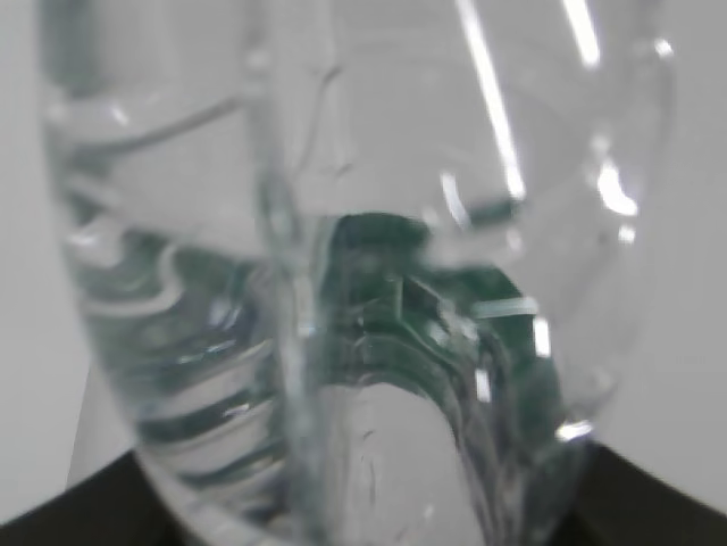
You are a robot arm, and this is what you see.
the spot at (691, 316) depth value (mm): 318
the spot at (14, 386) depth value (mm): 399
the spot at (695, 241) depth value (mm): 321
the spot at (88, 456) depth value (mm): 400
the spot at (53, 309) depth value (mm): 419
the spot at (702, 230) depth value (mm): 321
